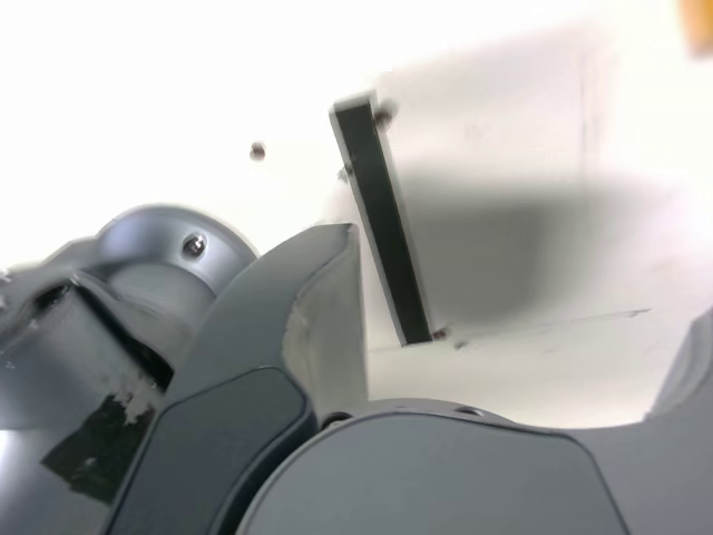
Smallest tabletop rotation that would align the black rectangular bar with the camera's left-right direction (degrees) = 74
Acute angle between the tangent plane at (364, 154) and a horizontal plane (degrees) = 0
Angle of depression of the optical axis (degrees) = 57
